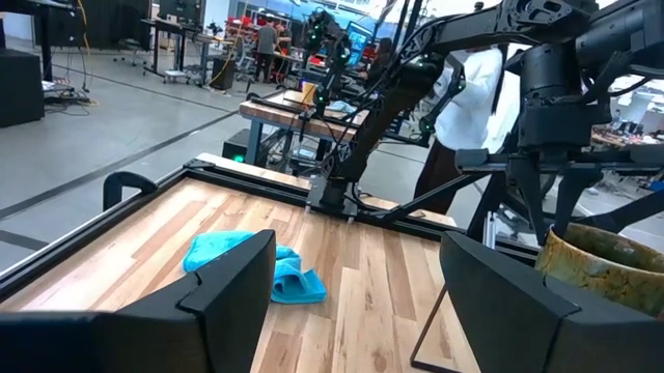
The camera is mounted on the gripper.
Q: What direction, left or right, puts the gripper in line with the brown mug @ 582,265? Answer in a sentence.
A: To center on the brown mug @ 582,265, the arm must translate right.
Q: If I'm looking through this camera, how far away is the brown mug @ 582,265? Answer in a sentence.
A: Looking through the camera, the brown mug @ 582,265 is about 0.287 m away.
Q: Which way in the onboard image, up or down, gets the tool pointing at the brown mug @ 582,265? Answer in a sentence.
A: From the wrist cam's viewpoint, getting the tool on the brown mug @ 582,265 means going down.
